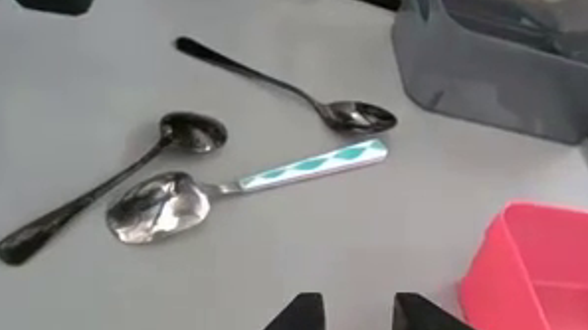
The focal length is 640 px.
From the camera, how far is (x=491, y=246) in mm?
363

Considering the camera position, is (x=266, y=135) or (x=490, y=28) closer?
(x=266, y=135)

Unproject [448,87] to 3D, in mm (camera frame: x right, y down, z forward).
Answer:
(123, -61, 515)

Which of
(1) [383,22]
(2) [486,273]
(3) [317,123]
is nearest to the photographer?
(2) [486,273]

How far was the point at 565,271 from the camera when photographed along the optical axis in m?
0.420

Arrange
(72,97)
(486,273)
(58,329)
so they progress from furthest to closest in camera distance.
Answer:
(72,97) → (486,273) → (58,329)

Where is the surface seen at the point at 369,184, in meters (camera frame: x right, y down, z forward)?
(0.052, 0.014, 0.445)

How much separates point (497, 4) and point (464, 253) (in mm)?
313

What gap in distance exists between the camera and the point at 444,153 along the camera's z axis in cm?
49.7

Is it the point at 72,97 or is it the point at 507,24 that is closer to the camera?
the point at 72,97

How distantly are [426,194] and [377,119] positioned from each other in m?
0.070

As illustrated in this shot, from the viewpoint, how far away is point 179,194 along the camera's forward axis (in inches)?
14.91

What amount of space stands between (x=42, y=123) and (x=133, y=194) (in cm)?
7.5

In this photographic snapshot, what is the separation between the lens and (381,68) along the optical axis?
55.0cm

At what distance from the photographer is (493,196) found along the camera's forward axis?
1.570 ft

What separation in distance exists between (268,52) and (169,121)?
0.427ft

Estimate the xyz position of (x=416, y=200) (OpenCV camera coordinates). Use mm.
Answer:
(86, 25, 449)

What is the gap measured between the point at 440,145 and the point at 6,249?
1.046 feet

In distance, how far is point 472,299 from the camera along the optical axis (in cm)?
38.0

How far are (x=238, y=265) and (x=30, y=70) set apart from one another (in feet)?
0.621

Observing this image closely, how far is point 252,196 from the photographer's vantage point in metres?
0.404

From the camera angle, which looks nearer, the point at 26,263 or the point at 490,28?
the point at 26,263

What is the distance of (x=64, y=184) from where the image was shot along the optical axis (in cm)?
36.5
